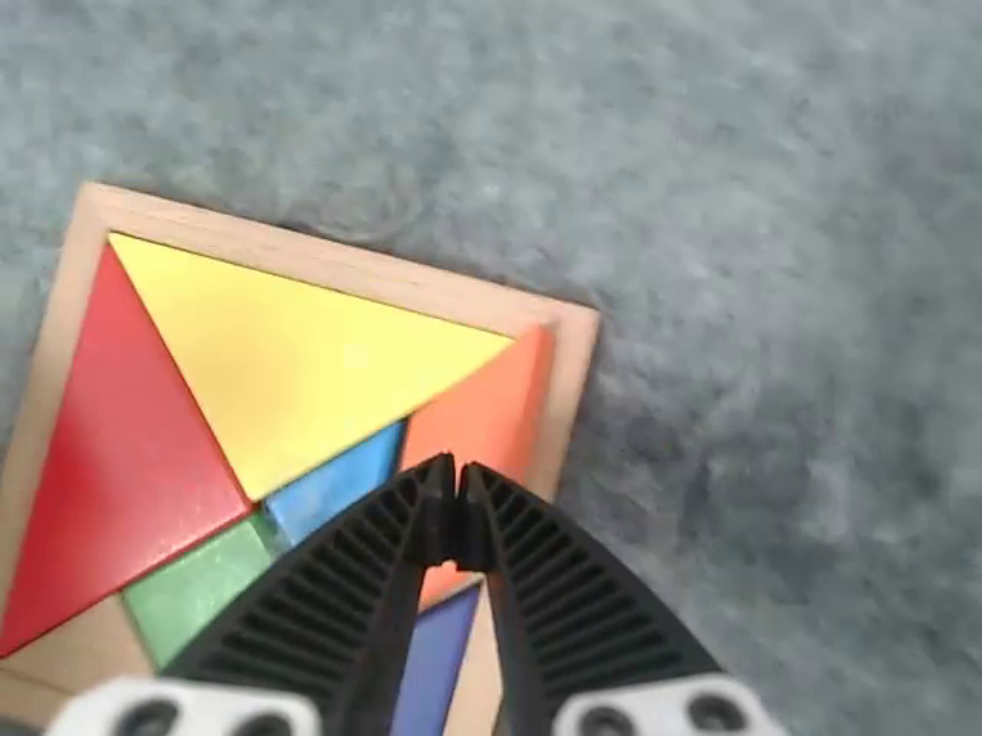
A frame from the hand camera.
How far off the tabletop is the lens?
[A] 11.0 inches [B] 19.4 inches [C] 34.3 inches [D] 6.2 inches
[D] 6.2 inches
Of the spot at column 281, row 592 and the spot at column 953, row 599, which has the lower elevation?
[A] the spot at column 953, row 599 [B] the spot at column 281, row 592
[A] the spot at column 953, row 599
